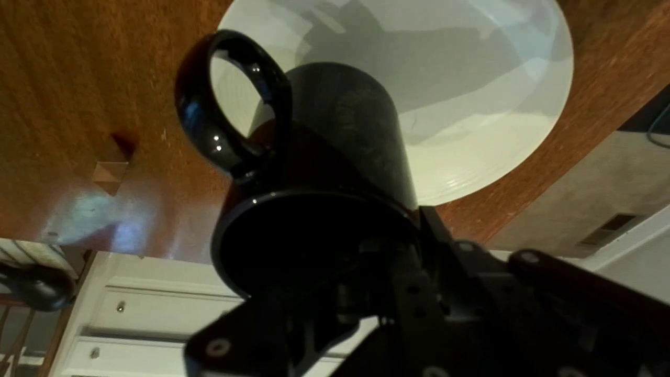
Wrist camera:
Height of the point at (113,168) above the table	22 mm
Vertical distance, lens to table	208 mm
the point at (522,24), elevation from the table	17 mm
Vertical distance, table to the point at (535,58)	19 mm
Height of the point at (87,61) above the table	0 mm
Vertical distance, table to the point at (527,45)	17 mm
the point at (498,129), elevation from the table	18 mm
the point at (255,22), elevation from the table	20 mm
